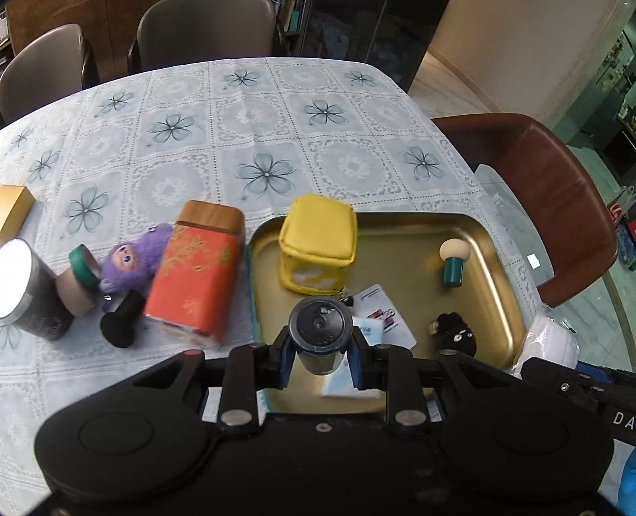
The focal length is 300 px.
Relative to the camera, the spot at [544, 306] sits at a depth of 36 centimetres.
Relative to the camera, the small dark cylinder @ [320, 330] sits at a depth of 12 centimetres.
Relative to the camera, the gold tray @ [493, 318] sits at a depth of 33 centimetres.
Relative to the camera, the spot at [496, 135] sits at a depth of 70 centimetres.
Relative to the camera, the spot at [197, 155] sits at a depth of 36 centimetres.
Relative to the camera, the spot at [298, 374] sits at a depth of 26 centimetres.
